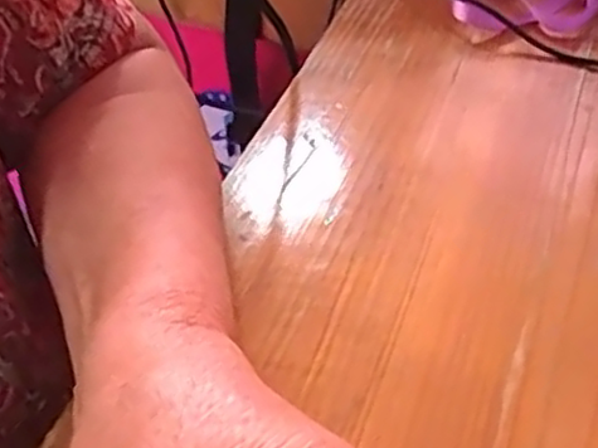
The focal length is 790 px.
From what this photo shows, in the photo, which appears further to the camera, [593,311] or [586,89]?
[586,89]

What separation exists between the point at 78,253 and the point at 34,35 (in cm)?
8.6

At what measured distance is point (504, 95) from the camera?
390mm

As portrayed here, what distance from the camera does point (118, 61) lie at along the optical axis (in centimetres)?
32.4

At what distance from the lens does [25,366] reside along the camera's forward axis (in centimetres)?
30.2

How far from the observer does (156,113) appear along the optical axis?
0.312 meters

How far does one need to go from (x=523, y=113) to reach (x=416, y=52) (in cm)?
7.3

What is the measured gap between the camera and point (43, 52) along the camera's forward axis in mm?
298

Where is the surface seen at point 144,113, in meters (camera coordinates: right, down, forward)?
(-0.058, -0.042, 0.309)

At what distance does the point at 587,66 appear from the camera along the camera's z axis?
0.400 metres

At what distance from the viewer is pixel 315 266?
309 millimetres

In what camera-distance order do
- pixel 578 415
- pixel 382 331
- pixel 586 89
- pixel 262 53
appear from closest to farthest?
pixel 578 415
pixel 382 331
pixel 586 89
pixel 262 53

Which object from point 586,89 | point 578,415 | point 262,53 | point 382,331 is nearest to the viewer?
point 578,415

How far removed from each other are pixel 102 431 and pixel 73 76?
18.4 centimetres

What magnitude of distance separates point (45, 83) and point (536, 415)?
0.213 m

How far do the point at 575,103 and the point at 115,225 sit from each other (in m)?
0.241

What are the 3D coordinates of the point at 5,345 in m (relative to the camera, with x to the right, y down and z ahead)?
(-0.099, 0.041, 0.285)

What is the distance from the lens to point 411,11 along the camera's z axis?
45.1cm

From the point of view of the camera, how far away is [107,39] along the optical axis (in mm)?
318

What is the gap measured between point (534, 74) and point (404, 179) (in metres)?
0.114

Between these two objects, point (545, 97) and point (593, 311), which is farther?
point (545, 97)

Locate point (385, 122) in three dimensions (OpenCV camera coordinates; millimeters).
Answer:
(42, -49, 376)

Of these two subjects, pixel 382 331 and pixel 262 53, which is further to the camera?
pixel 262 53
